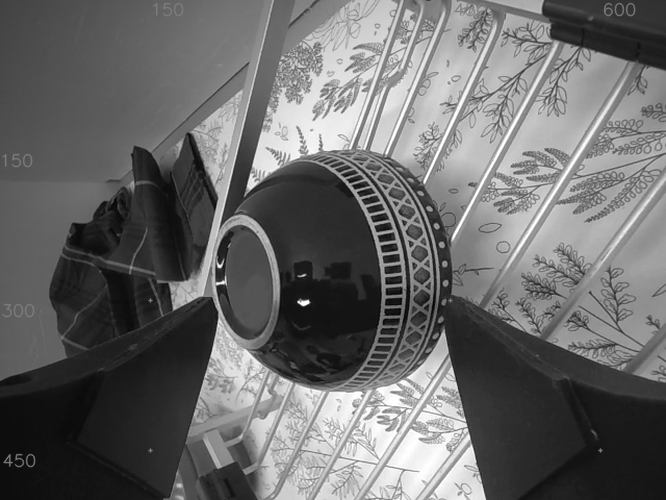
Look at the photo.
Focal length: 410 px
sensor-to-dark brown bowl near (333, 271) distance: 0.14 m.
